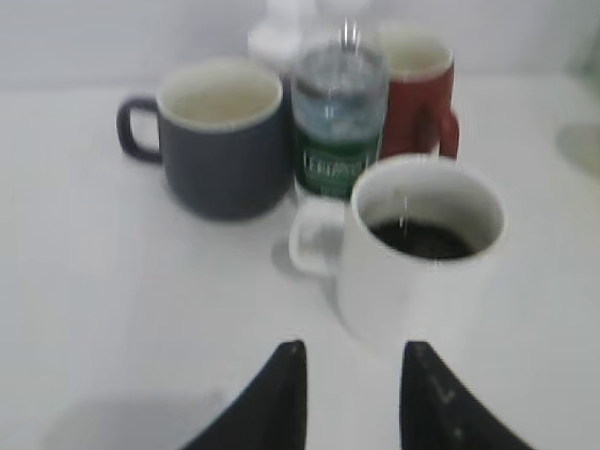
Prompt: If something is placed just left of the dark grey mug in the picture, is it on the side of the dark grey mug that faces the white handle?
Response: No

Prompt: If the photo is cropped starting at the lower edge, would the white handle be removed before the cup?
Response: No

Prompt: To swap the dark grey mug and the cup, which way should someone at the camera slide the cup, right or left?
Response: Left

Prompt: If a waterline drawn on the image rose steadily from its bottom edge, which of the cup or the dark grey mug would it reach last?
Response: The dark grey mug

